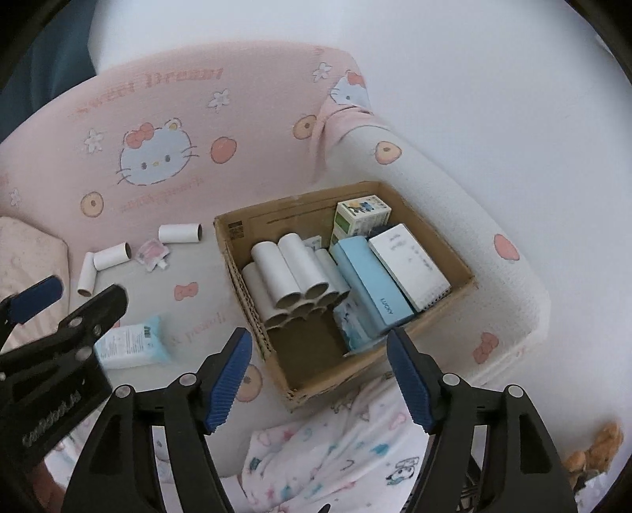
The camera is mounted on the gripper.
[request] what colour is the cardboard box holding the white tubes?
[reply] the cardboard box is brown.
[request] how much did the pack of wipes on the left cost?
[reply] can't tell from the photo
[request] Which one is less deep in the scene, point (126,283) or point (230,454)? Reply in plain English.
[reply] Pretty sure it's point (230,454).
[request] How far away from the viewer does the patterned blanket @ (335,446) sit? Reply in plain English.
[reply] About 23 cm.
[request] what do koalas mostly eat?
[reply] koalas mostly eat eucalyptus leaves.
[request] distance from point (355,419) to the patterned blanket @ (335,446)? Reply in plain English.
[reply] About 4 cm, straight-line.
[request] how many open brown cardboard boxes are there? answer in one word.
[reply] one
